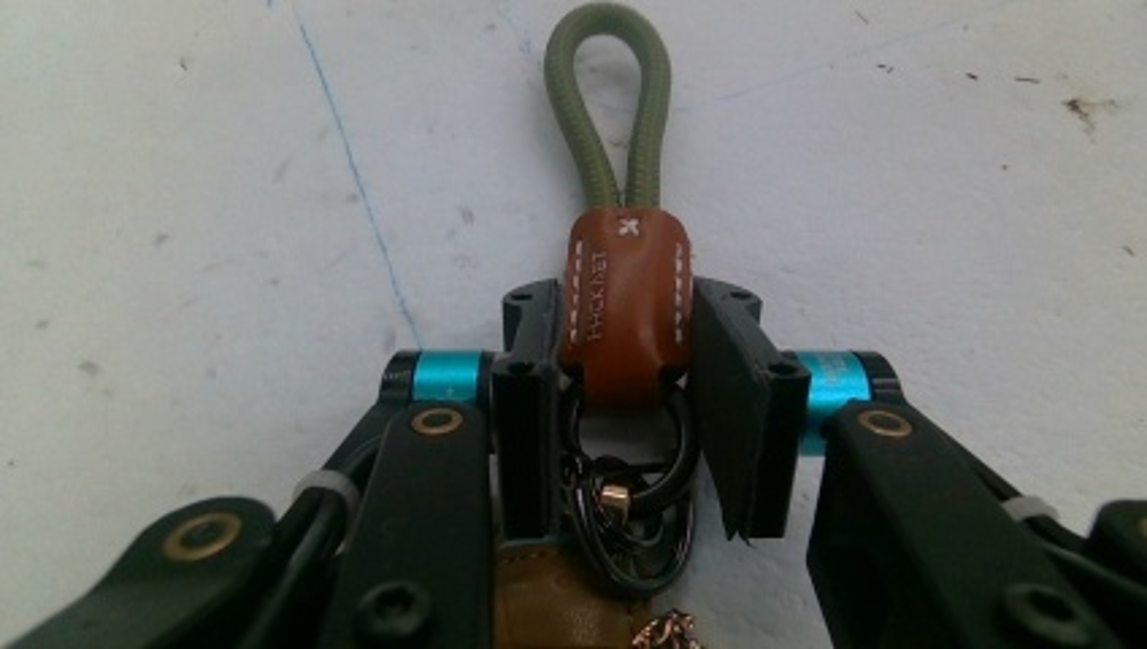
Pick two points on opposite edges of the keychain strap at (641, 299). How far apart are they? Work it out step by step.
Real size ≈ 2.1 cm
Edge pixels: (566, 303), (690, 298)
Apparent size = √((690 - 566)² + (303 - 298)²) = 124 px
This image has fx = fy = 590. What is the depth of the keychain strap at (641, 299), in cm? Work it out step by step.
Distance = focal length × real size / apparent size = 590 × 2.1 / 124 = 10.0 cm
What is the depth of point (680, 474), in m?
0.086
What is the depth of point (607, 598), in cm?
8.0
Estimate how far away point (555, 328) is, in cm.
9.2
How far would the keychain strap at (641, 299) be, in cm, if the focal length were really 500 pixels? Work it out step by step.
Distance = focal length × real size / apparent size = 500 × 2.1 / 124 = 8.5 cm
